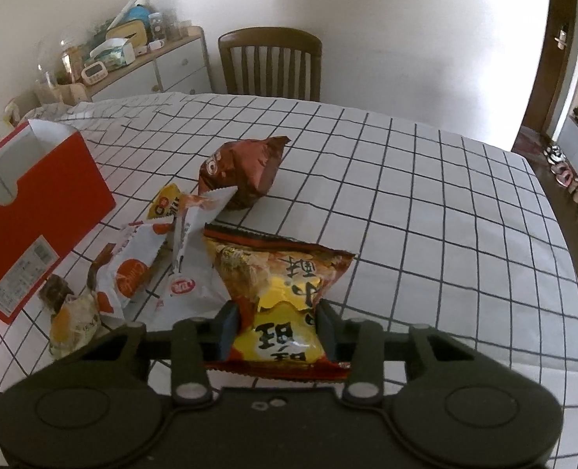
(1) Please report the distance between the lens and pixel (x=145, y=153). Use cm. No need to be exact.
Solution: 37 cm
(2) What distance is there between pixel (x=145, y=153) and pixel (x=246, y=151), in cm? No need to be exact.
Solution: 21 cm
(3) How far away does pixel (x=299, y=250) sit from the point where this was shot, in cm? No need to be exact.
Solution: 15 cm
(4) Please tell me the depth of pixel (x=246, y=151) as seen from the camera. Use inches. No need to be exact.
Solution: 10 in
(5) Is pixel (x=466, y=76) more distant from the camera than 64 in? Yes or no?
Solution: no
